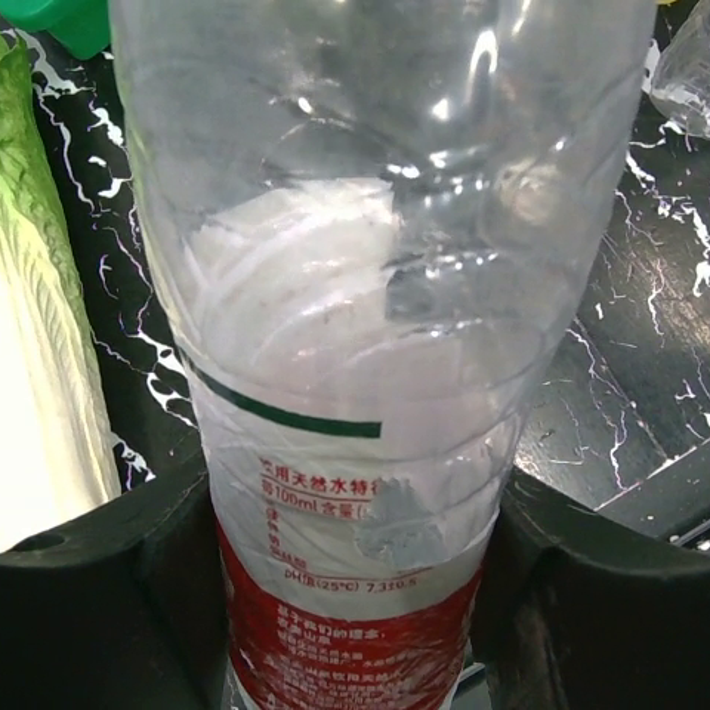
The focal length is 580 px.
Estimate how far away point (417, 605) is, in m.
0.081
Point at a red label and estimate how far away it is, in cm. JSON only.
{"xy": [299, 658], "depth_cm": 8.8}
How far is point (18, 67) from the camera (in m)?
0.322
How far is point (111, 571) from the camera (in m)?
0.062
